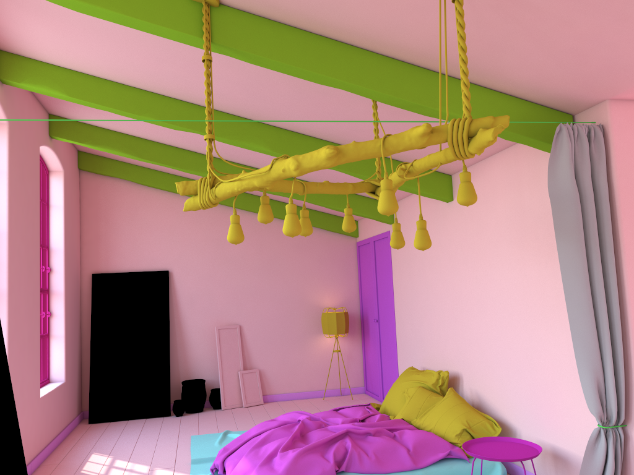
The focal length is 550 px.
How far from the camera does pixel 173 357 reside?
8691mm

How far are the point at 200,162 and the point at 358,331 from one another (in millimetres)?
4031

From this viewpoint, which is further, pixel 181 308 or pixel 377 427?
pixel 181 308

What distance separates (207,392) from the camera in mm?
8753

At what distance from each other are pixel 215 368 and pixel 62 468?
320cm

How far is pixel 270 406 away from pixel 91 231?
3916 mm

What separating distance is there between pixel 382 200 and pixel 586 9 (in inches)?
59.3

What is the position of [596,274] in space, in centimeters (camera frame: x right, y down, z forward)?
(184, 20, 362)

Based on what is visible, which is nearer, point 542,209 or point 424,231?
point 424,231

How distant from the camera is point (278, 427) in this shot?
562 centimetres

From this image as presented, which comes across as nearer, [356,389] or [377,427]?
[377,427]

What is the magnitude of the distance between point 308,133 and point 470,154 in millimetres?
3143

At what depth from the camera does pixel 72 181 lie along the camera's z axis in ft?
26.6

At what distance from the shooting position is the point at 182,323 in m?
8.77

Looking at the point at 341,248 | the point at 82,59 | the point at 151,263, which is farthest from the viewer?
the point at 341,248

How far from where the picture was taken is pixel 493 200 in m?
5.15

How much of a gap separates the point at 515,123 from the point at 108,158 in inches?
264

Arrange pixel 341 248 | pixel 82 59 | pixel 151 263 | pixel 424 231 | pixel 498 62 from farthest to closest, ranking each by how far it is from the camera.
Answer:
pixel 341 248 > pixel 151 263 > pixel 82 59 > pixel 498 62 > pixel 424 231

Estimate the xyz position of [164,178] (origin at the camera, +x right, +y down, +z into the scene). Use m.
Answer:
(-2.45, -1.05, 8.80)

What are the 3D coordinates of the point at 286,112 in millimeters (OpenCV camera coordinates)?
(-282, -1237, 5155)

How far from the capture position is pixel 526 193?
464cm

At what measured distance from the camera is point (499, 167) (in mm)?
5034

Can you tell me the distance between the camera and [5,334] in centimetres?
518
